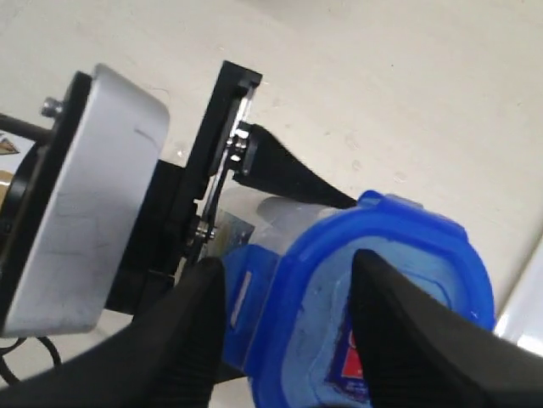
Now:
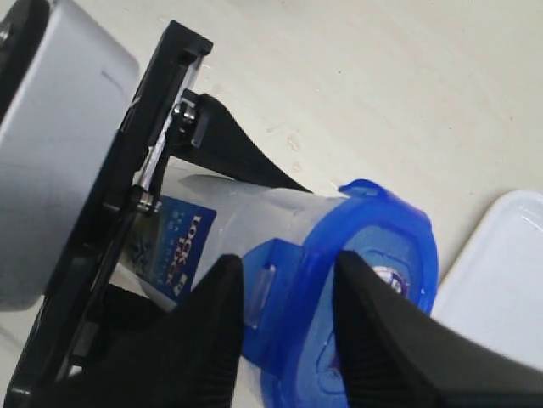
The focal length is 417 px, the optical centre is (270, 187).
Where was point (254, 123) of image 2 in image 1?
[312, 128]
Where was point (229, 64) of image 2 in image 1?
[283, 77]
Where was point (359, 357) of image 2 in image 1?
on the gripper
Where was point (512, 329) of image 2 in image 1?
out of view
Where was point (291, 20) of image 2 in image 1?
[339, 26]
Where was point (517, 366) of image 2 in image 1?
on the gripper
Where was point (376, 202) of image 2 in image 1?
moved
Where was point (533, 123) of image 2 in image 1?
out of view
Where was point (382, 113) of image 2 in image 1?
[441, 101]
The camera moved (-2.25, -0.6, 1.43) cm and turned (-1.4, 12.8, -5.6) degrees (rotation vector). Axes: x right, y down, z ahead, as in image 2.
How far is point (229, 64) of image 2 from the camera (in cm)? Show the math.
In image 1: (283, 77)
Lens distortion: small
With the camera's turn undone = (283, 77) rotated by (1.4, -12.8, 5.6) degrees = (200, 61)
Disparity in x = 200 − 229 = -29 px
Pixels from centre = 200 − 270 = -70 px
Depth = (focal length × move right − pixels from centre × move ahead) ÷ disparity = (417 × (-2.25) − (-70) × 1.43) ÷ (-29) = (-938.25 − (-100.1)) ÷ (-29) = -838.15 ÷ (-29) = 28.9 cm
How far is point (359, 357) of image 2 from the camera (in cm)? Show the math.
In image 1: it moves with the camera, so can't triangulate
Estimated depth ≈ 8.9 cm
